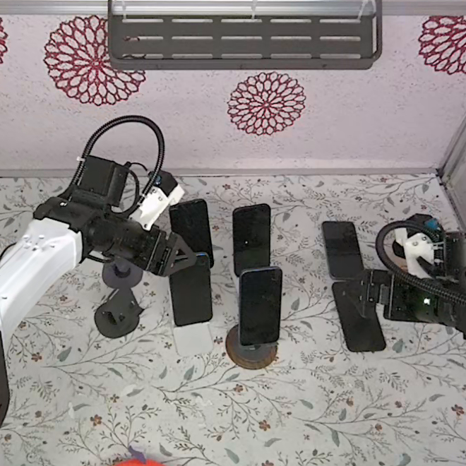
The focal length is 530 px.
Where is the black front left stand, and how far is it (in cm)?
(121, 313), 94.6 cm
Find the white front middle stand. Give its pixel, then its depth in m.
(194, 340), 0.958 m
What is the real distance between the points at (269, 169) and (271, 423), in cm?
62.0
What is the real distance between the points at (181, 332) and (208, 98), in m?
0.508
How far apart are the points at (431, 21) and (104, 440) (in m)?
0.963
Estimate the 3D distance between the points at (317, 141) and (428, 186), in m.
0.278
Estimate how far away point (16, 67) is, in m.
1.067
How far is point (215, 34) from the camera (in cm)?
95.4
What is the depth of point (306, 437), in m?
0.857
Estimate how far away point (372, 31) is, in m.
0.951
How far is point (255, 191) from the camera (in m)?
1.210
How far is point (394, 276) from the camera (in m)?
0.700
